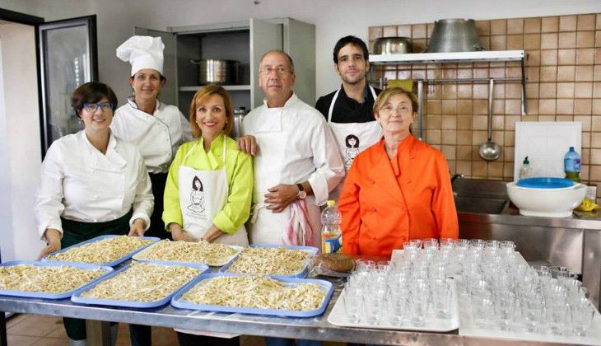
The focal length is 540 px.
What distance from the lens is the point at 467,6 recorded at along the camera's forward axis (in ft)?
11.2

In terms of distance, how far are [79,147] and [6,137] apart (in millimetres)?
1651

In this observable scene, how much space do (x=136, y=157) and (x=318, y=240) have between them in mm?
949

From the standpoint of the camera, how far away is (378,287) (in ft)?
4.58

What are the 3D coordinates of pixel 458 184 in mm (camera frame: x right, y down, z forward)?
(1033, 72, 3516)

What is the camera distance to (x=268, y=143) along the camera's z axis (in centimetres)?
253

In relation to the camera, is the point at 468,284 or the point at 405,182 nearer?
the point at 468,284

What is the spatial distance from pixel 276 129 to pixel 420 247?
101 centimetres

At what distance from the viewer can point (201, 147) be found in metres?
2.40

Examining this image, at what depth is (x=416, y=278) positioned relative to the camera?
146cm

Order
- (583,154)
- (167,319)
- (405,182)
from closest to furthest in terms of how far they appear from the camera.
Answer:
(167,319) < (405,182) < (583,154)

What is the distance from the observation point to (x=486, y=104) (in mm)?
3465

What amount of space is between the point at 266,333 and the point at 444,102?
2568 mm

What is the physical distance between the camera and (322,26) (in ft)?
12.4

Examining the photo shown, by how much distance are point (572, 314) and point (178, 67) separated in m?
3.29

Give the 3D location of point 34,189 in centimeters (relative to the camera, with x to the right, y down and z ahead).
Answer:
(-183, 11, 370)

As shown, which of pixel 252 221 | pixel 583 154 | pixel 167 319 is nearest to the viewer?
pixel 167 319

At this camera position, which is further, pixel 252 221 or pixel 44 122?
pixel 44 122

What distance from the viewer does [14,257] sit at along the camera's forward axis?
12.6 ft

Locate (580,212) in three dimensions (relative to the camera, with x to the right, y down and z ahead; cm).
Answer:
(151, 22, 291)

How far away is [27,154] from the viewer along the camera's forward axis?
368cm

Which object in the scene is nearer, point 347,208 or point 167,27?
point 347,208

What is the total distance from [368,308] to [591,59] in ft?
8.69
